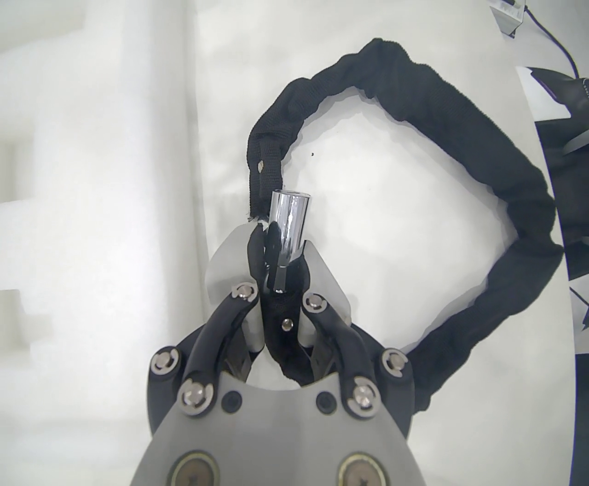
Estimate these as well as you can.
Q: Would the chrome cylinder go between two walls 3cm apart?
A) No
B) Yes
A: B) Yes
Q: Give the true size of the chrome cylinder along its longest axis.
A) 6.9cm
B) 4.9cm
A: B) 4.9cm
